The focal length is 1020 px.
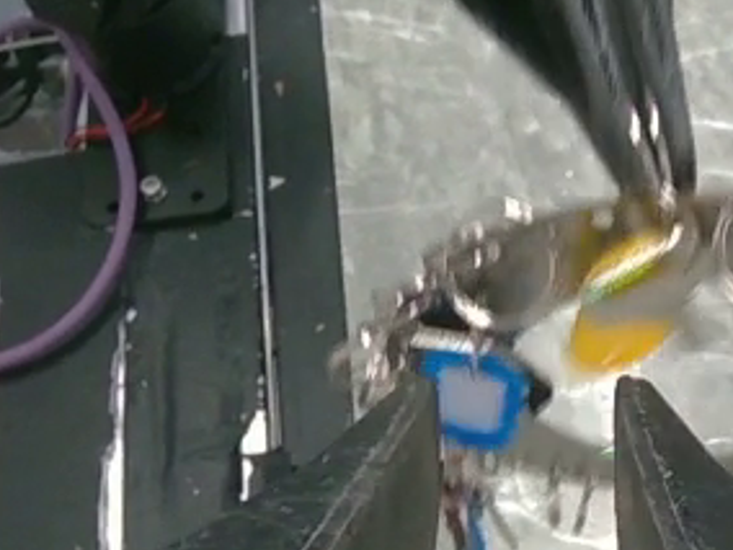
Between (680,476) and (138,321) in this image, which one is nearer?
(680,476)

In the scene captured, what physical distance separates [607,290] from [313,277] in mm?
334

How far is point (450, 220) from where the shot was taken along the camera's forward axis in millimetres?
505

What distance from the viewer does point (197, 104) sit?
54.6cm

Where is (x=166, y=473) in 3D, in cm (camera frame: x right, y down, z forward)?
(-8.4, 8.6, 46.1)

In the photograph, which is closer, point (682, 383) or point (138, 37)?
point (682, 383)

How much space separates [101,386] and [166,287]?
5.4 cm

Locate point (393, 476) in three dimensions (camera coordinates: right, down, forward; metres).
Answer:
(0.003, 0.022, 0.114)

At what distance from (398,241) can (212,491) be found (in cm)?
14.4

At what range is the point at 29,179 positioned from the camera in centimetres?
54.1

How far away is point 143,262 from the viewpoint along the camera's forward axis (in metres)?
0.512

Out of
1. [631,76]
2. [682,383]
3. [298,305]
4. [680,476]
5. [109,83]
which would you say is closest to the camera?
[680,476]

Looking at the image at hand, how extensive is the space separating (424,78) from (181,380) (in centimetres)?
20.2

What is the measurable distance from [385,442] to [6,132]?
0.484 metres

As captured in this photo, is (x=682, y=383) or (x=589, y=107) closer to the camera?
(x=589, y=107)

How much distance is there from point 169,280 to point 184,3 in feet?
0.444

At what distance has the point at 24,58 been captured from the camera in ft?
1.893

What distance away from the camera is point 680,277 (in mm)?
171

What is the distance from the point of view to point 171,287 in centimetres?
50.5

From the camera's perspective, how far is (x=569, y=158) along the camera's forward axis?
1.685 ft

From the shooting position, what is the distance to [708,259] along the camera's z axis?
17.0 cm

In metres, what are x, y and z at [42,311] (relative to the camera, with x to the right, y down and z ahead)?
(-0.146, 0.017, 0.504)

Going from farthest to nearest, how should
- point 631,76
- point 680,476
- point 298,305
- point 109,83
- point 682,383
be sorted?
1. point 109,83
2. point 298,305
3. point 682,383
4. point 631,76
5. point 680,476
